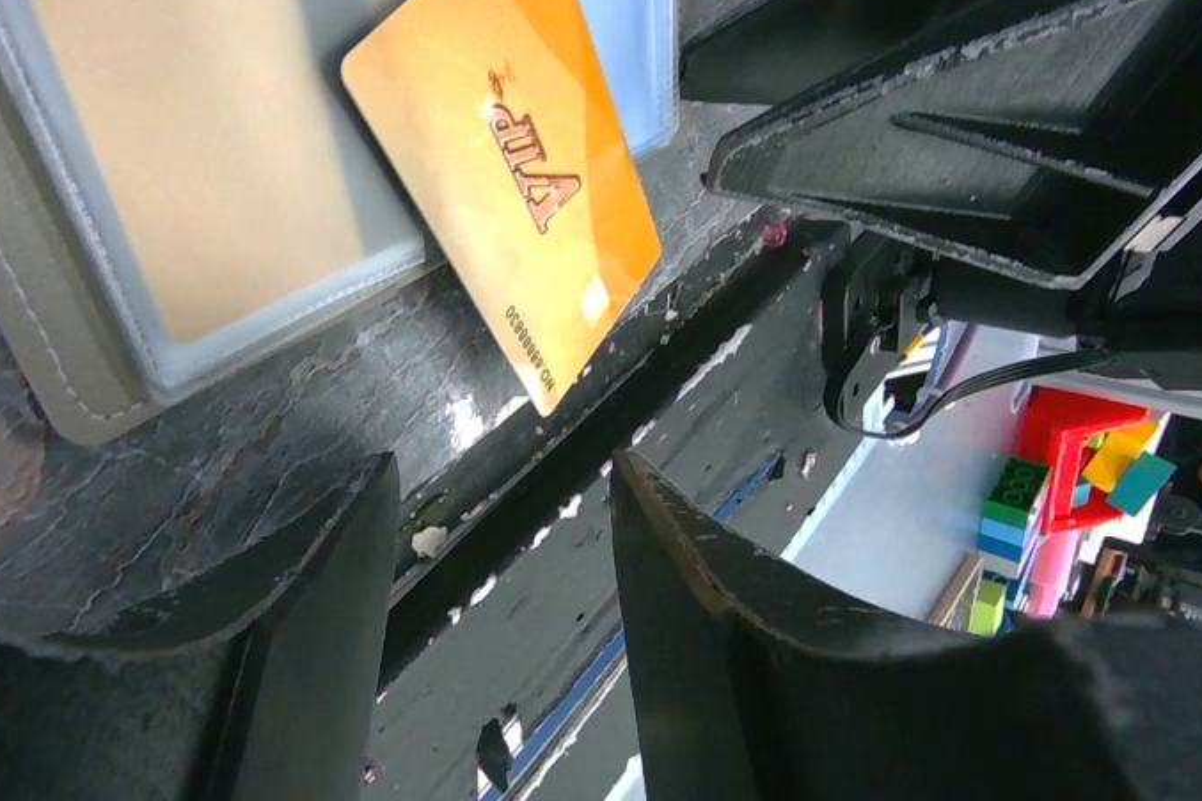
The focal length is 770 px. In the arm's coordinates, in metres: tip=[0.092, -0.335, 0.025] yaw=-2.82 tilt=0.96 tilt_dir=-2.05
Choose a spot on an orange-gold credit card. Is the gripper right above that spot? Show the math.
Orange-gold credit card: at (471, 77)
Where the gripper would land: (437, 448)
Gap right in the image ≈ -0.003 m
Gap up in the image ≈ 0.072 m
Image right, in the arm's axes = (cos(yaw), sin(yaw)) = (cos(-2.82), sin(-2.82)) = (-0.949, -0.316)
Image up, in the arm's axes = (-sin(yaw), cos(yaw)) = (0.316, -0.949)
Move = gap right * image right + gap up * image up = -0.003 * (-0.949, -0.316) + 0.072 * (0.316, -0.949) = (0.026, -0.067) m
Target = tip + move = (0.092, -0.335) + (0.026, -0.067) = (0.118, -0.402) m
Distance to move = sqrt(0.026^2 + (-0.067)^2) = 0.072 m
Lined up (within 0.02 m)? 0.072 >= 0.02, so no
